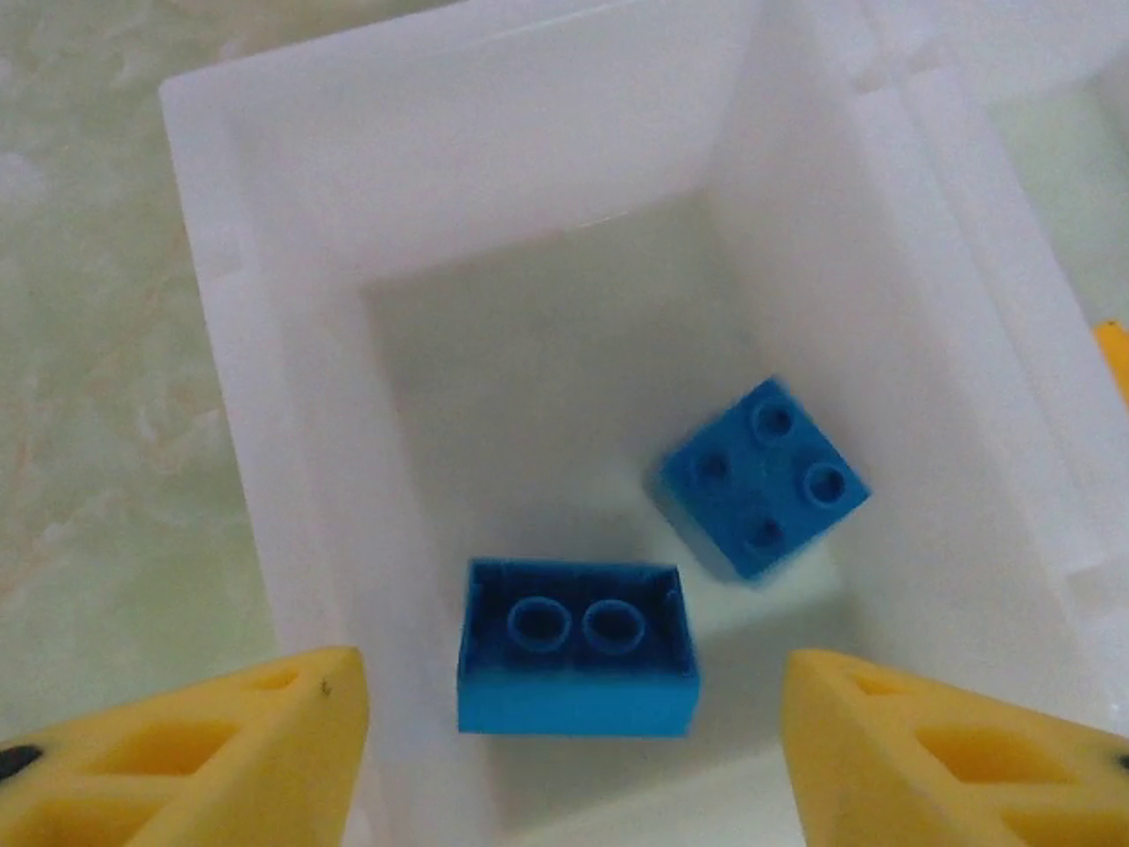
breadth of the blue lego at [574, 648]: 4.4 cm.
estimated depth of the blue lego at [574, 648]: 13.2 cm.
